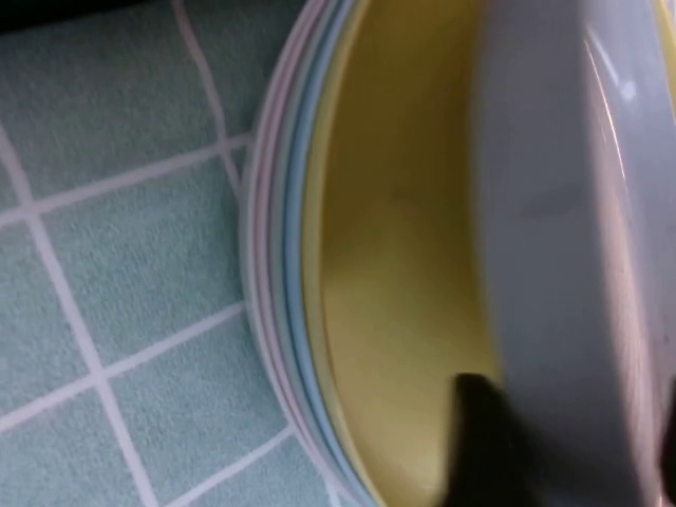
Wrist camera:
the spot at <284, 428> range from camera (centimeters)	18.2
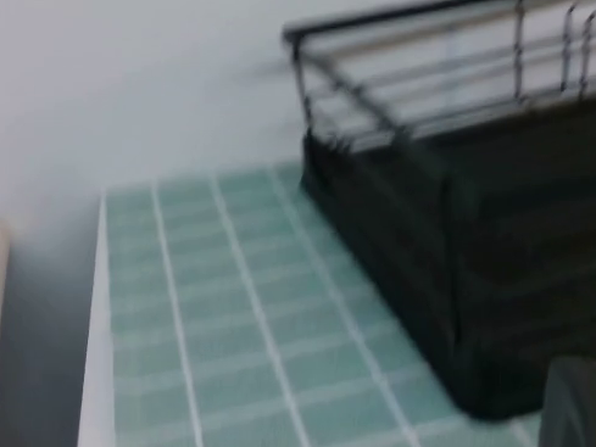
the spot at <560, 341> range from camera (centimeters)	35.2
